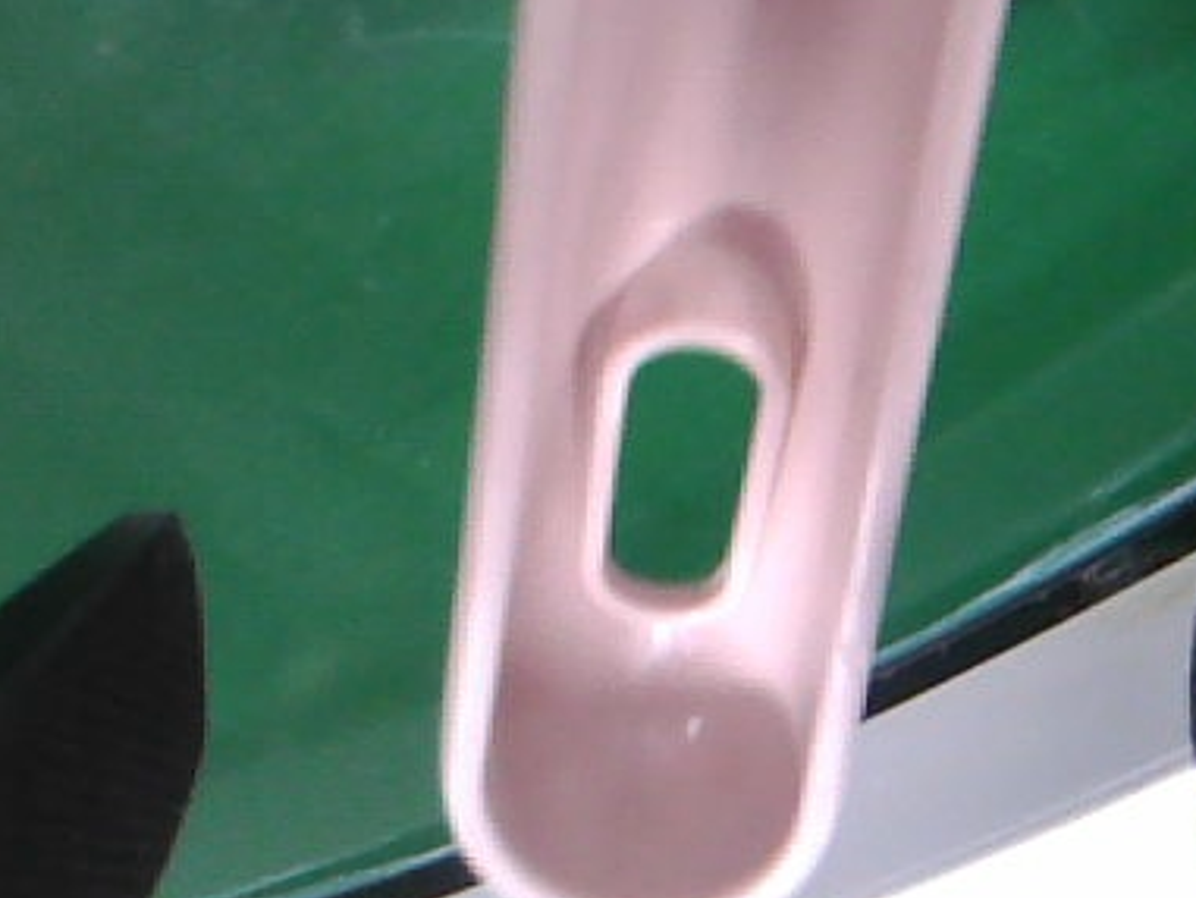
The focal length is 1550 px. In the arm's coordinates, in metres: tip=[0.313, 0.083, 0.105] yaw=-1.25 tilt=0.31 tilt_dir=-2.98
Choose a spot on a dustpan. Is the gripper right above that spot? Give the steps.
Dustpan: pixel (742, 10)
Spot straight below the gripper: (706, 558)
Error right in the picture ≈ 0.001 m
Error up in the picture ≈ 0.027 m
Picture right, in the arm's axes = (cos(yaw), sin(yaw)) = (cos(-1.25), sin(-1.25)) = (0.315, -0.949)
Picture up, in the arm's axes = (-sin(yaw), cos(yaw)) = (0.949, 0.315)
Move = error right · picture right + error up · picture up = 0.001 · (0.315, -0.949) + 0.027 · (0.949, 0.315) = (0.026, 0.008) m
Target = tip + move = (0.313, 0.083) + (0.026, 0.008) = (0.339, 0.091) m
Length of the move = √(0.026² + 0.008²) = 0.027 m
Lined up (within 0.02 m)? 0.027 ≥ 0.02, so no
